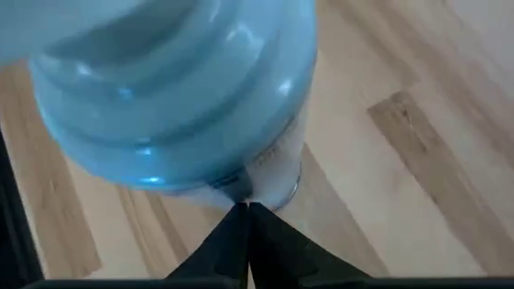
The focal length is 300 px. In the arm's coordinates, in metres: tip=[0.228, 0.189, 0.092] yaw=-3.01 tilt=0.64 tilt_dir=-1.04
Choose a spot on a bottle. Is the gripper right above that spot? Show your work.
Bottle: pixel (179, 92)
Spot straight below the gripper: (278, 224)
Offset right in the image ~ -0.003 m
Offset up in the image ~ 0.021 m
Image right, in the arm's axes = (cos(yaw), sin(yaw)) = (cos(-3.01), sin(-3.01)) = (-0.991, -0.131)
Image up, in the arm's axes = (-sin(yaw), cos(yaw)) = (0.131, -0.991)
Move = offset right * image right + offset up * image up = -0.003 * (-0.991, -0.131) + 0.021 * (0.131, -0.991) = (0.006, -0.020) m
New position = tip + move = (0.228, 0.189) + (0.006, -0.020) = (0.234, 0.169) m
Length of the move = sqrt(0.006**2 + (-0.020)**2) = 0.021 m
Lined up (within 0.02 m)? 0.021 >= 0.02, so no
